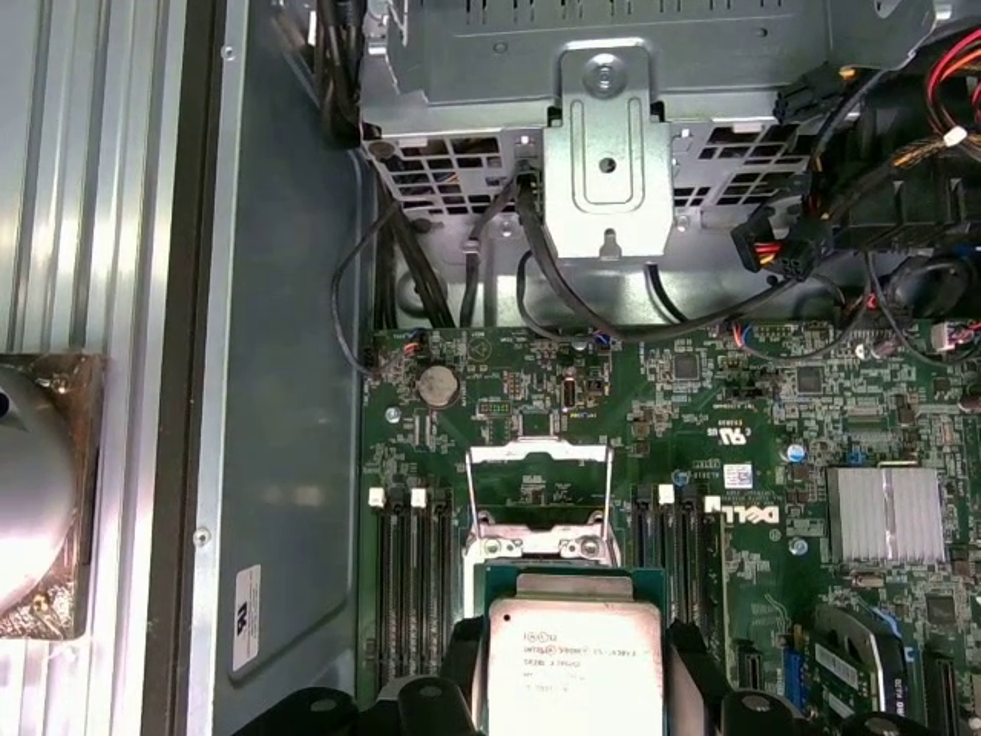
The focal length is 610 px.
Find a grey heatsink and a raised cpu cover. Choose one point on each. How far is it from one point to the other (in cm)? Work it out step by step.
Grey heatsink: pixel (886, 514), depth: about 27.2 cm
Raised cpu cover: pixel (506, 453), depth: about 25.6 cm
Difference across the image: about 17.6 cm
Depth difference = 27.2 - 25.6 = 1.6 cm
Distance = sqrt(difference across the image^2 + depth difference^2) = sqrt(17.6^2 + 1.6^2) = 17.7 cm
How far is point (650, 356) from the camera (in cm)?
30.0
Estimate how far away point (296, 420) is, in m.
0.233
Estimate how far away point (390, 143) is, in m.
0.246
